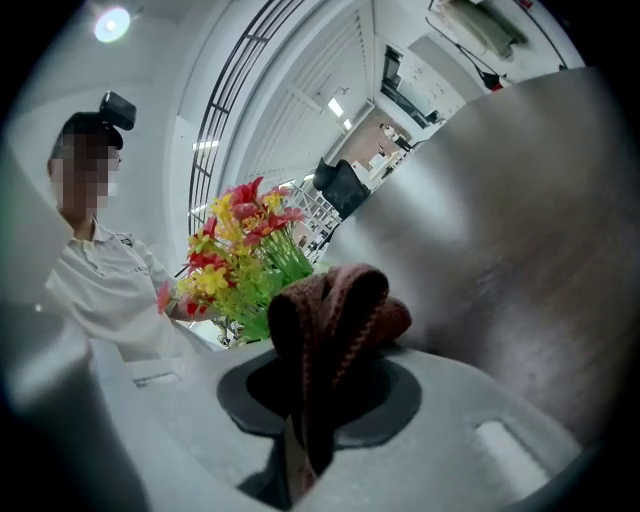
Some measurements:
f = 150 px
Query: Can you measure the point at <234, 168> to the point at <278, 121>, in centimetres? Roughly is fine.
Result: 121 centimetres or so.
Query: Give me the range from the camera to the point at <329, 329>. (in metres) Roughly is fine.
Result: Maybe 0.08 metres.
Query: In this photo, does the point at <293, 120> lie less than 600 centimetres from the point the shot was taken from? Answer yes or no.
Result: Yes
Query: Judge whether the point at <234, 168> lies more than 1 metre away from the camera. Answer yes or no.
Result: Yes
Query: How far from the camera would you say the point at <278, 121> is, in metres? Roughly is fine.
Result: The camera is 2.19 metres from the point at <278, 121>.
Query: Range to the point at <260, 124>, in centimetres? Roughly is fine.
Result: Approximately 169 centimetres.
